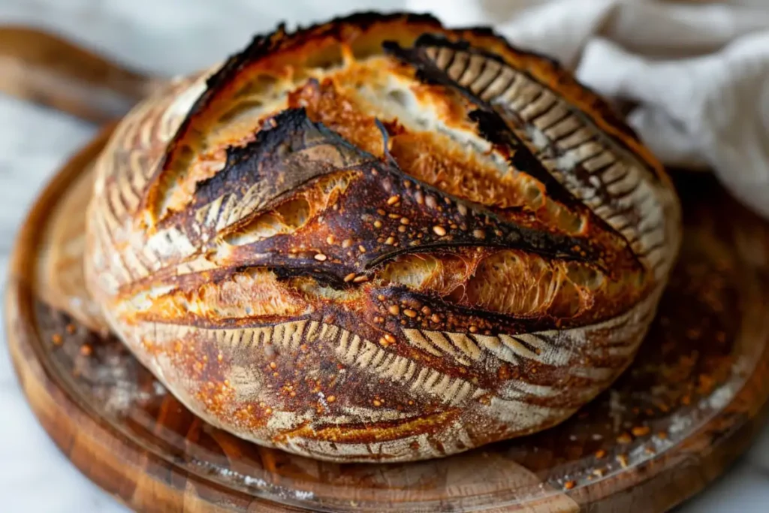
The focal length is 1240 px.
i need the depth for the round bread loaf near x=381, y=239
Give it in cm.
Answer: 45.8 centimetres.
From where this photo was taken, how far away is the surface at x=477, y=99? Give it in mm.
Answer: 494 millimetres.
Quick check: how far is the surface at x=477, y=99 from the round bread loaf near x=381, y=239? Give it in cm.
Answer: 7.7 centimetres.
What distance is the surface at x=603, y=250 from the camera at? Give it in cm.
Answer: 48.2 centimetres.
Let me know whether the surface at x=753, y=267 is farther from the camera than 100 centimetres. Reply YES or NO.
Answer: NO.
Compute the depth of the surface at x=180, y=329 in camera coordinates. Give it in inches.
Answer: 18.8 inches.
